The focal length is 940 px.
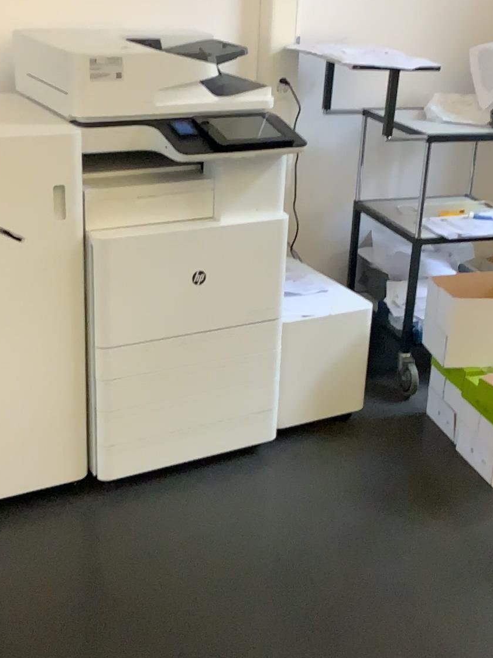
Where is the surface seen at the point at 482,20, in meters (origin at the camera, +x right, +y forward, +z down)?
(0.94, 3.70, -1.23)

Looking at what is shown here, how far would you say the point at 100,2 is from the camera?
9.50ft

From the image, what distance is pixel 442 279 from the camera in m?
3.09

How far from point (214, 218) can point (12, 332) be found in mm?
609

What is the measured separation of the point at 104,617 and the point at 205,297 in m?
0.87

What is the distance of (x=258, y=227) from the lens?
2.58 meters

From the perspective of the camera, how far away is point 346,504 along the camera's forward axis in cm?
266

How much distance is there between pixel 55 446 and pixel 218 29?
150cm

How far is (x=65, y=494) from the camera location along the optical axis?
8.57 ft

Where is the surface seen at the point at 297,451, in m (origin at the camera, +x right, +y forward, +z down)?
(0.16, 2.90, 0.38)

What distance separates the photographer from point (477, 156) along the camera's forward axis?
3.96 metres

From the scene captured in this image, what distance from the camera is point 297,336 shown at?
9.27 feet

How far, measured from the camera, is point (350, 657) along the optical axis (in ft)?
6.85

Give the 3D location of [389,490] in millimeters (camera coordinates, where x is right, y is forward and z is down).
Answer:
(417, 2742, 469)

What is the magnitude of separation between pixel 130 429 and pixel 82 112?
2.84 feet

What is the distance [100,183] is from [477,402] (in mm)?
1290

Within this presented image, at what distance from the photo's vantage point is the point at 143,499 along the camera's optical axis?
8.59 feet
